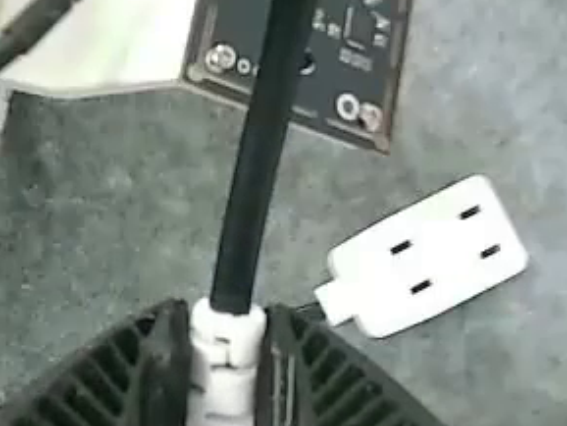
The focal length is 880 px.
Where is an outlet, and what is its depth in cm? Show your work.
Location: (428, 258)
Edge pixels: (325, 311), (510, 216)
Size in pixels = sqrt((510 - 325)**2 + (311 - 216)**2) = 208 px
Real size ~ 5.9 cm
Depth = focal length * real size / size in pixels = 880 * 5.9 / 208 = 25.0 cm
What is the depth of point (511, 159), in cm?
27.9
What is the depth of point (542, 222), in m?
0.276
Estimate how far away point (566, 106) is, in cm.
28.7
